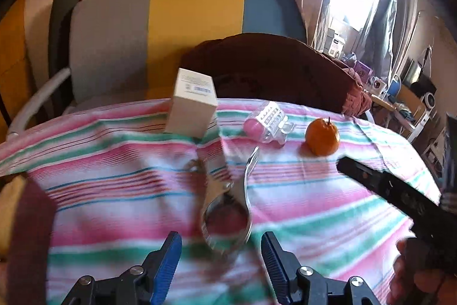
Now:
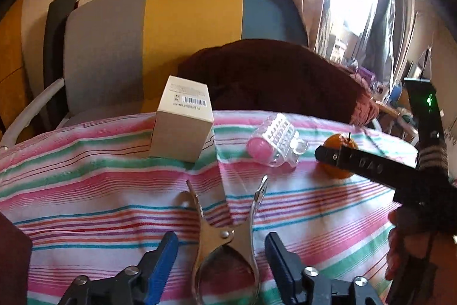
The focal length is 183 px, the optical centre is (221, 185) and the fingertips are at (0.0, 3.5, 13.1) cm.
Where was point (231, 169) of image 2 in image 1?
[231, 143]
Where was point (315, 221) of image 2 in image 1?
[299, 186]
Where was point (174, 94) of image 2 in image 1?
[185, 84]
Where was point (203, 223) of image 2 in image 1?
[209, 179]
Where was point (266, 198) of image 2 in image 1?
[258, 165]
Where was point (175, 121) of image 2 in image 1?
[186, 104]
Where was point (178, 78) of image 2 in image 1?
[187, 70]
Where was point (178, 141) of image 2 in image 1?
[188, 121]
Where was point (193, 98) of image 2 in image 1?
[201, 87]
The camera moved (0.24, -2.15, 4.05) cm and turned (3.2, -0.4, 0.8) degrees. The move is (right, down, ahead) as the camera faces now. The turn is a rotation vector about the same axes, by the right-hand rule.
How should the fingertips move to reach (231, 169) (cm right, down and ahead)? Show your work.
Same point in image 1: (231, 143)
Lens distortion: small
Corrected for the turn = (231, 143) rotated by (-3.2, 0.4, -0.8) degrees = (232, 153)
Disparity in y = 153 − 169 = -16 px
Pixels from centre = 153 − 185 = -32 px
Depth = (focal length × move down − pixels from centre × move ahead) ÷ disparity = (183 × (-2.15) − (-32) × 4.05) ÷ (-16) = (-393.45 − (-129.6)) ÷ (-16) = -263.85 ÷ (-16) = 16.5 cm
Right of the camera = (x − centre x) × depth ÷ focal length = (231 − 221) × 16.5 ÷ 183 = 0.9 cm
Down from the camera = (y − centre y) × depth ÷ focal length = (169 − 185) × 16.5 ÷ 183 = -1.4 cm
Offset = (right, down, depth) − fingertips = (0.9, -1.4, 16.5) − (0.0, 3.5, 13.1) = (0.9, -4.9, 3.4) cm
Between the fingers? no
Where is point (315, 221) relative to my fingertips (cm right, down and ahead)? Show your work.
Same point in image 1: (299, 186)
Lens distortion: too large to triangulate
Depth by eye ≈ 14.3 cm
Right of the camera ≈ 8.2 cm
Down from the camera ≈ 3.1 cm
Offset = (right, down, depth) − fingertips = (8.2, 3.1, 14.3) − (0.0, 3.5, 13.1) = (8.2, -0.4, 1.2) cm
Between the fingers? no
